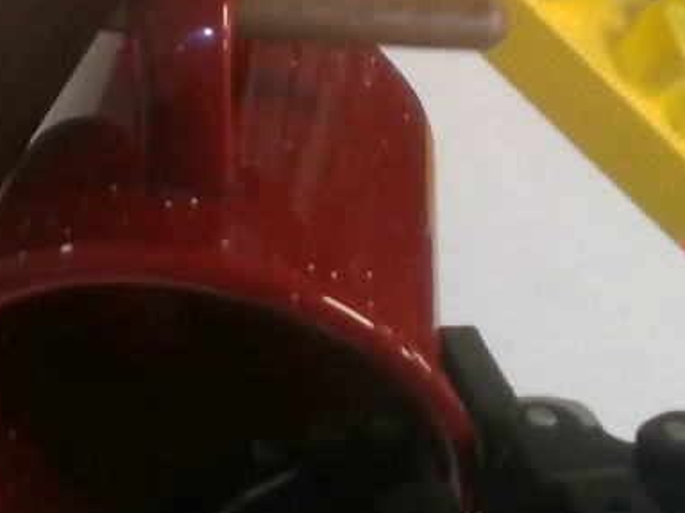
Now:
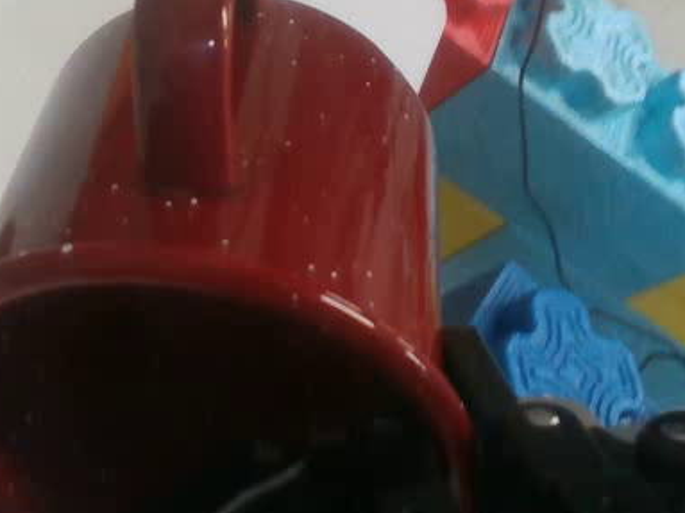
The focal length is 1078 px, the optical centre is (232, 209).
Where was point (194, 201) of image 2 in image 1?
moved
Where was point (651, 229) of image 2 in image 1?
out of view
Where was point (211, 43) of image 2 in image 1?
moved
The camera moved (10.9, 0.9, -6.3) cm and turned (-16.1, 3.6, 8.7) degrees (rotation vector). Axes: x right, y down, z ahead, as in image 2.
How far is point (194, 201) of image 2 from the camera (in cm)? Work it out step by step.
In image 1: it moved, so can't triangulate
Depth ≈ 14.2 cm
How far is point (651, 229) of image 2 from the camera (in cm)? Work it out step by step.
In image 1: out of view, so can't triangulate
Depth ≈ 101.4 cm
